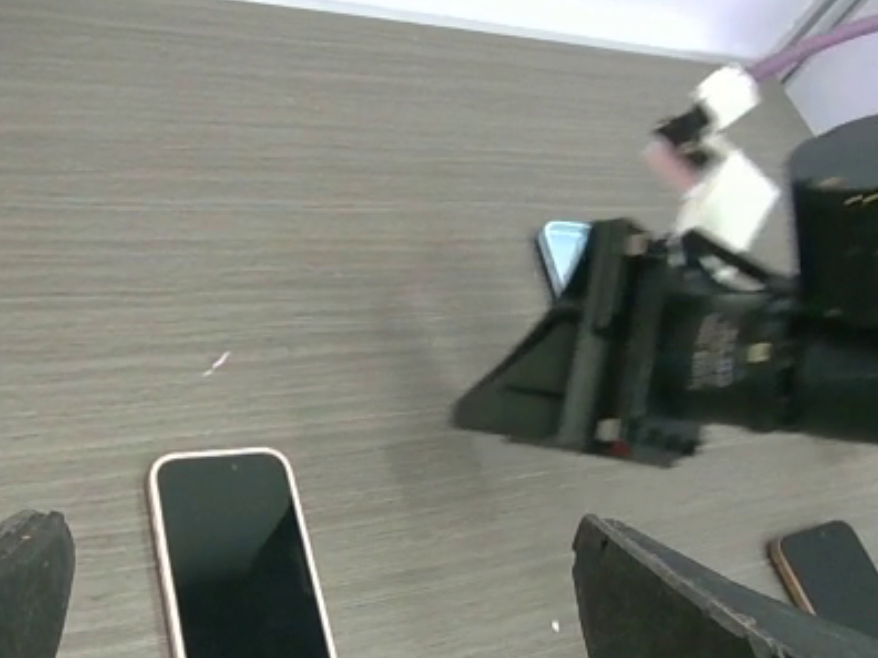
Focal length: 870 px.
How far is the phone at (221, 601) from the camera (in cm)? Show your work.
True size: about 7.5 cm
Edge pixels: (167, 612), (318, 582)
Size in the image = sqrt((318 - 167)^2 + (612 - 582)^2) = 154 px
Distance from the camera = focal length * true size / size in the image = 870 * 7.5 / 154 = 42.4 cm
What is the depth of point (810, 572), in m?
0.553
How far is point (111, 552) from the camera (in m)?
0.419
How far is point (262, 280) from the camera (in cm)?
53.3
